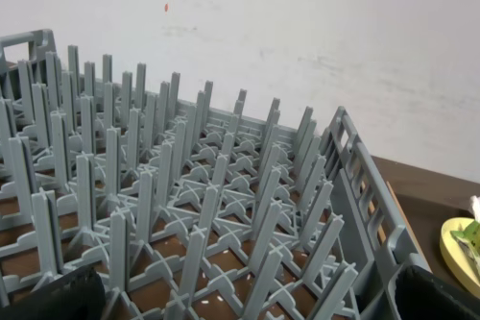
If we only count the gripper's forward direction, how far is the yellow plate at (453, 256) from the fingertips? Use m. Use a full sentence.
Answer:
The remaining forward travel before the fingers are even with the yellow plate at (453, 256) is 0.221 m.
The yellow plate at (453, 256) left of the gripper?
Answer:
no
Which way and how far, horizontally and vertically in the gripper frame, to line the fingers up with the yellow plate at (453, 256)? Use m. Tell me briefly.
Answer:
Go 0.251 m to the right and 0.182 m down.
